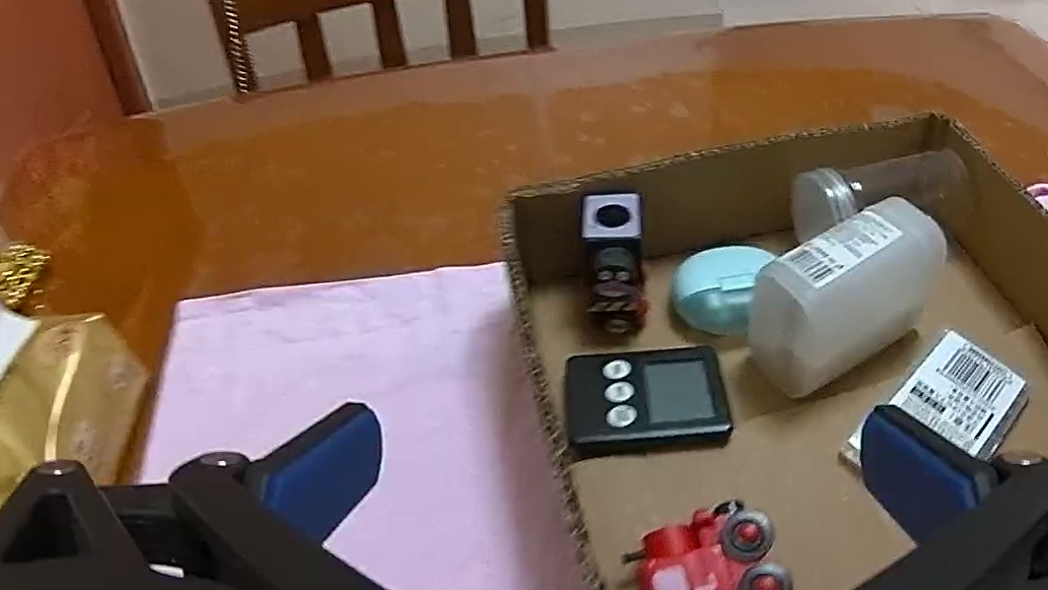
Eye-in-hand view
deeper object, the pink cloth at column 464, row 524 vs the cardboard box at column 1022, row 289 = the cardboard box
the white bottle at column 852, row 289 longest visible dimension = 10.0cm
